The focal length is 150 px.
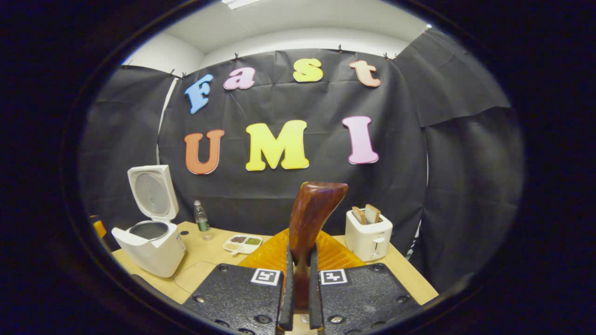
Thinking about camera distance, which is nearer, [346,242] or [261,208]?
[346,242]

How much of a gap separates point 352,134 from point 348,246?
634 millimetres

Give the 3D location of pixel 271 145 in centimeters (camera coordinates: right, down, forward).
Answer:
(-16.1, -15.8, 80.6)

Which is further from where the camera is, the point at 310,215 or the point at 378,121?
the point at 378,121

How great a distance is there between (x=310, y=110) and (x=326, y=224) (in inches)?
28.95

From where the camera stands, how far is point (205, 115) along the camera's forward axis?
2.576 feet

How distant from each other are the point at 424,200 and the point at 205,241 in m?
1.279

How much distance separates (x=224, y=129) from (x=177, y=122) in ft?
1.580

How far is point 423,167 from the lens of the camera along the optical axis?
0.703 metres

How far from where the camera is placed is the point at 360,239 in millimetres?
396

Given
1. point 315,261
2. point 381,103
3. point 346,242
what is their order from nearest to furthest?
point 315,261, point 346,242, point 381,103

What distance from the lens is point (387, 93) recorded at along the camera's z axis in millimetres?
723

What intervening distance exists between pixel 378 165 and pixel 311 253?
0.797 m

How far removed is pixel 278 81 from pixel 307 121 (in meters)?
0.391

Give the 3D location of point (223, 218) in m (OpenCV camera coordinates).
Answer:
(-0.474, 0.335, 0.788)

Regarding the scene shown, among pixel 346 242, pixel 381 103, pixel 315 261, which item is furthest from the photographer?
pixel 381 103

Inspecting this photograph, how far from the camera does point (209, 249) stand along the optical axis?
476mm

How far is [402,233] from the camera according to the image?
75.3 cm

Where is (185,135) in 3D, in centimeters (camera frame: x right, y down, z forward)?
(-79.6, -27.7, 77.7)

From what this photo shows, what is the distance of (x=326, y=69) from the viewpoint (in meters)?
0.777

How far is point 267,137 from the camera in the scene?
808mm

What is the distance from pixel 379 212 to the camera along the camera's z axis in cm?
45.3

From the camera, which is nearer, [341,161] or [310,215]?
[310,215]
